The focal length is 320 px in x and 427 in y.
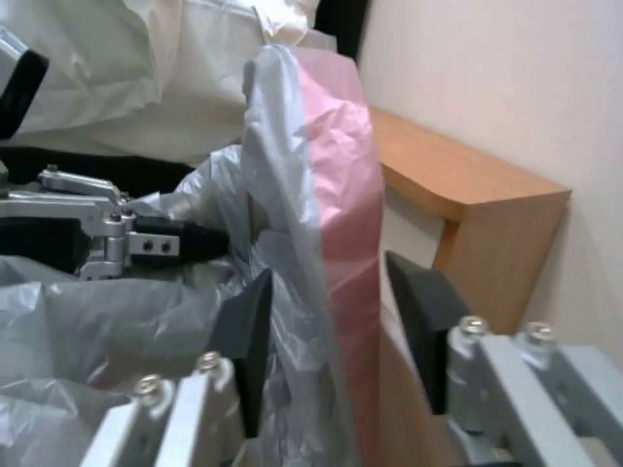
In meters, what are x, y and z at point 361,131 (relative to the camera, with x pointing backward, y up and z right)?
(-0.115, 0.028, 0.018)

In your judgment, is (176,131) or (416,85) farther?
(416,85)

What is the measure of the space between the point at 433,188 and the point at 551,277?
353mm

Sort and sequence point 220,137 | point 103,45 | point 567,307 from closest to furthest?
point 103,45, point 567,307, point 220,137

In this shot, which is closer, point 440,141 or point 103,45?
point 103,45

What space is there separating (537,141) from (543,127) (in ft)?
0.053

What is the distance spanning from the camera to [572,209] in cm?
45.5

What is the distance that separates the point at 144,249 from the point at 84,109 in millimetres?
339

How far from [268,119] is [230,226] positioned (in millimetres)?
87

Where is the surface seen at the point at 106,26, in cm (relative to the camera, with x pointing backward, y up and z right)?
(-38.0, 19.1, -24.9)

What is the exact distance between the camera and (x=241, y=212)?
187 mm

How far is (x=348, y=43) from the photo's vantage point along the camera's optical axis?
0.728 m

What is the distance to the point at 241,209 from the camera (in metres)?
0.187

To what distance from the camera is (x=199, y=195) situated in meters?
0.194

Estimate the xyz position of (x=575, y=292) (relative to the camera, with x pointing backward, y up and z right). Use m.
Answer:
(-0.458, -0.062, 0.385)

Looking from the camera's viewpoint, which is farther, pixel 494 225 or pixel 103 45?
pixel 103 45

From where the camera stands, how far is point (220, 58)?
539mm

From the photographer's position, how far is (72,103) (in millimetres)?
406

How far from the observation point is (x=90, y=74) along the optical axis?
1.317 feet

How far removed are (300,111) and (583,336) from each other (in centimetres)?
54.2

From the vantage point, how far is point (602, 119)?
0.423 m

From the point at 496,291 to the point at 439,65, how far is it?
361 mm

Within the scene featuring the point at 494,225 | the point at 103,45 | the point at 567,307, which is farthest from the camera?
the point at 567,307
